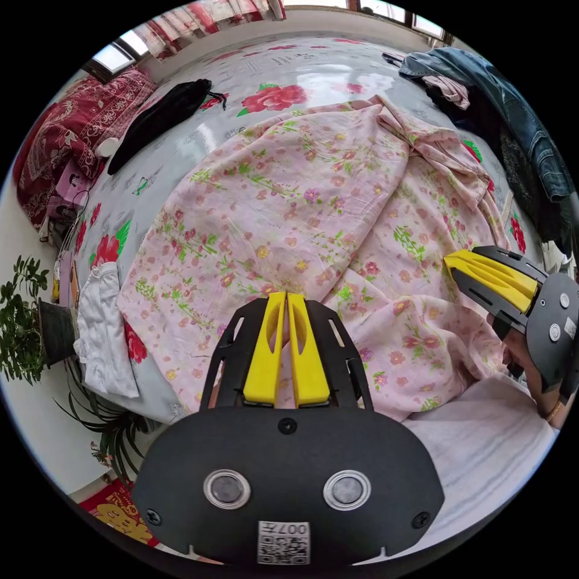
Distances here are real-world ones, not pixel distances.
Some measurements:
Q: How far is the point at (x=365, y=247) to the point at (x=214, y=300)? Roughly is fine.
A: 7 inches.
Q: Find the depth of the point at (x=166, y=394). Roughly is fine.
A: 8 inches.
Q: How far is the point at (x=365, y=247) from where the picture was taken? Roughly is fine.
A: 7 inches.
